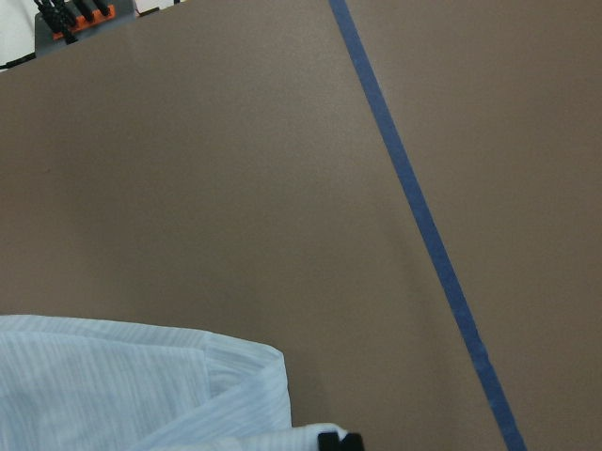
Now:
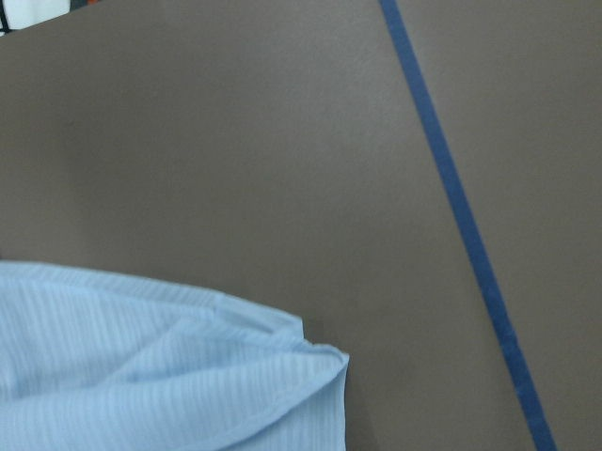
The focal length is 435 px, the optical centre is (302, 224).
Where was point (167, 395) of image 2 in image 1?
[165, 434]
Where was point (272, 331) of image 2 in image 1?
[261, 366]
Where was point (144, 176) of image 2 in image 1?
[125, 222]
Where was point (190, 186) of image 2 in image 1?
[172, 230]
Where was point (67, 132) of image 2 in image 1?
[44, 182]
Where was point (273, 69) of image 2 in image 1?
[244, 111]
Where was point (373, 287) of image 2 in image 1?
[354, 317]
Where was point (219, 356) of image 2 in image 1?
[212, 394]
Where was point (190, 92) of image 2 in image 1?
[165, 137]
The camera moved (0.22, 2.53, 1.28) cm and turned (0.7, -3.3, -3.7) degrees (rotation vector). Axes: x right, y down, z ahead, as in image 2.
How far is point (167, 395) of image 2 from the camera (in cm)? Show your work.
Match in image 1: (165, 434)
Lens distortion: small
Corrected for the turn = (165, 434) rotated by (-0.7, 3.3, 3.7) degrees = (178, 429)
Parallax in y = 429 - 395 = 34 px
Pixels from centre = 429 - 224 = 205 px
Depth = (focal length × move down - pixels from centre × move ahead) / parallax = (435 × 2.53 - 205 × 1.28) / 34 = (1100.55 - 262.4) / 34 = 838.15 / 34 = 24.7 cm
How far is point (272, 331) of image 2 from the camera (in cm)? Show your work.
Match in image 1: (261, 366)
Lens distortion: small
Corrected for the turn = (261, 366) rotated by (-0.7, 3.3, 3.7) degrees = (277, 369)
Parallax in y = 369 - 331 = 38 px
Pixels from centre = 369 - 224 = 145 px
Depth = (focal length × move down - pixels from centre × move ahead) / parallax = (435 × 2.53 - 145 × 1.28) / 38 = (1100.55 - 185.6) / 38 = 914.95 / 38 = 24.1 cm
